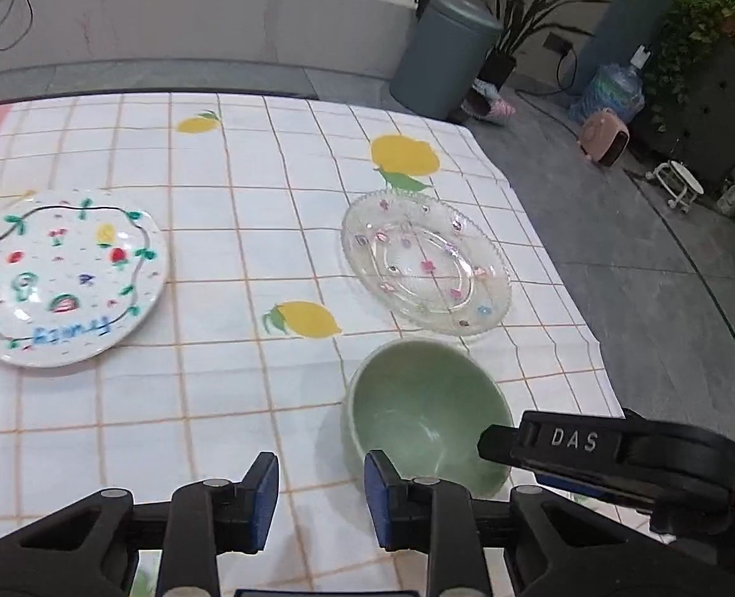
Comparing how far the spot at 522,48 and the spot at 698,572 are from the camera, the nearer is the spot at 698,572.
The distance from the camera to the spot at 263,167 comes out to 37.7 centimeters.
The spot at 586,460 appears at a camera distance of 12.8 centimeters.
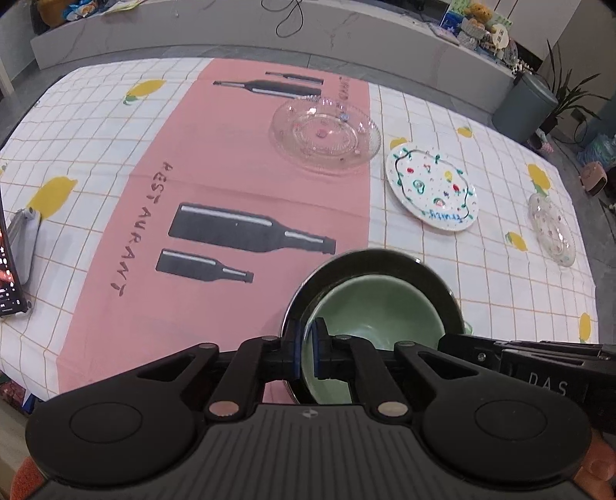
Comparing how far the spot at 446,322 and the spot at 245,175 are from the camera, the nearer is the spot at 446,322.
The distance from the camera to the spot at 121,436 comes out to 4.2 centimeters.
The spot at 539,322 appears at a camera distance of 29.6 centimeters.
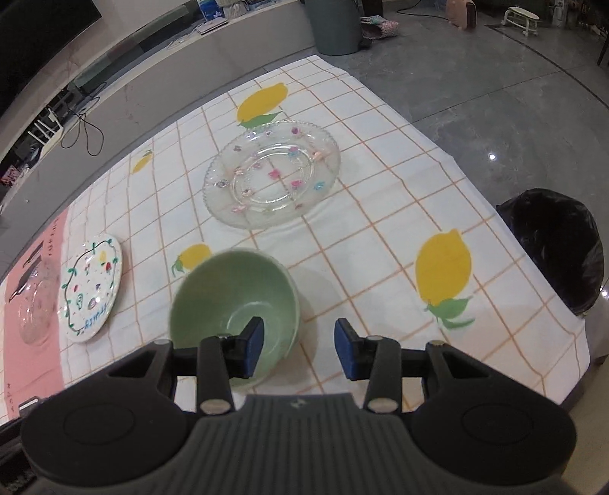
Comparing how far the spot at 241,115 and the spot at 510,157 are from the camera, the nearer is the spot at 241,115.
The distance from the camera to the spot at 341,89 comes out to 33.1 centimeters.
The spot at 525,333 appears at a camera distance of 16.4 centimeters.
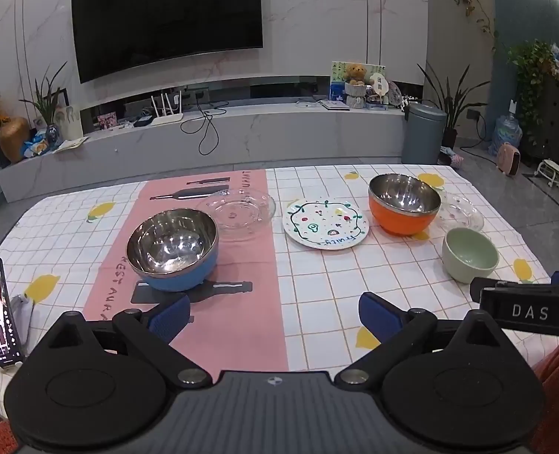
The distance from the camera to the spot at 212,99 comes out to 160.1 centimeters.
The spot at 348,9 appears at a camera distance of 128.2 centimeters.
